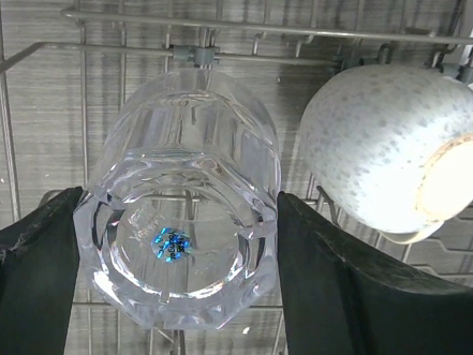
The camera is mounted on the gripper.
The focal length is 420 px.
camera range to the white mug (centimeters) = 20.7
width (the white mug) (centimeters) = 10.2
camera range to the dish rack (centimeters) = 30.5
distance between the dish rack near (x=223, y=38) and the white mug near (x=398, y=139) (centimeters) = 14.7
